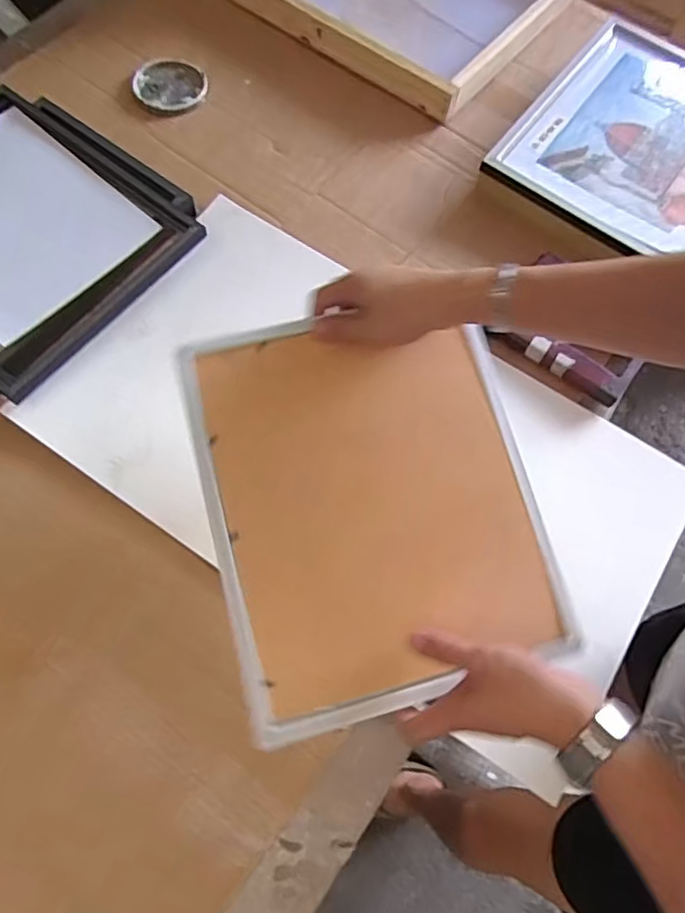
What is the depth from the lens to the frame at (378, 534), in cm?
49.1
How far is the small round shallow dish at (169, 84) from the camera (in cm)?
76.2
